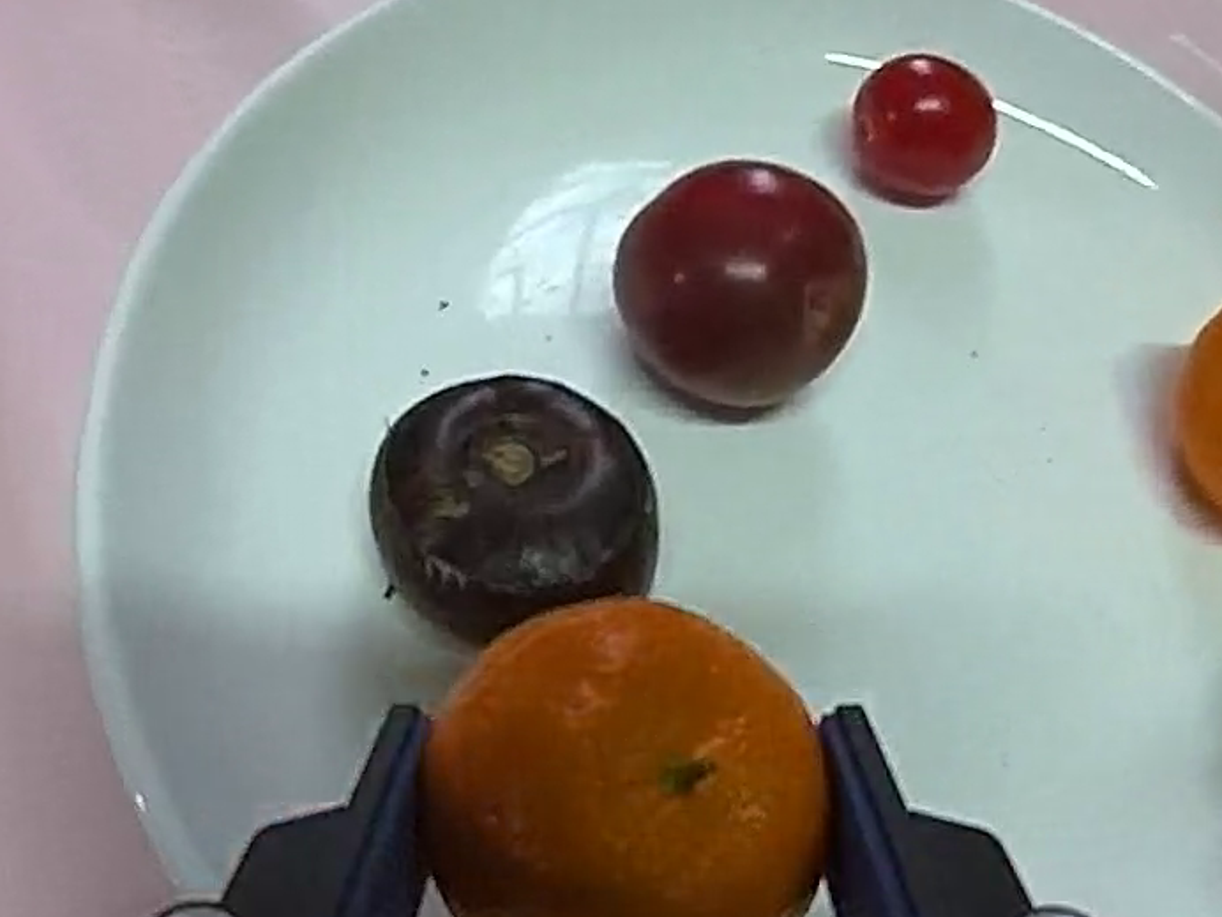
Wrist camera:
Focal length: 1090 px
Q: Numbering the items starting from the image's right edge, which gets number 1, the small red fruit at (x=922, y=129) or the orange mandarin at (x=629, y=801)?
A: The small red fruit.
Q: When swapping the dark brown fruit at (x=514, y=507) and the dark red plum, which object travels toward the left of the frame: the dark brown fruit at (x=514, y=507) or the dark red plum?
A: The dark red plum.
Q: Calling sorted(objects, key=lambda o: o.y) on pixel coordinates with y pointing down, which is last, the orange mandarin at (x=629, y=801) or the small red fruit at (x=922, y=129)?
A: The orange mandarin.
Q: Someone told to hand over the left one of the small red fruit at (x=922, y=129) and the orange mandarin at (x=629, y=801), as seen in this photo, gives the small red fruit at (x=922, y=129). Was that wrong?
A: Yes.
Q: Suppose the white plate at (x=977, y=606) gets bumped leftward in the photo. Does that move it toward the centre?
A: Yes.
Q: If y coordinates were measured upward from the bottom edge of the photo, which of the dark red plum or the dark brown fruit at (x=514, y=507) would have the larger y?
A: The dark red plum.
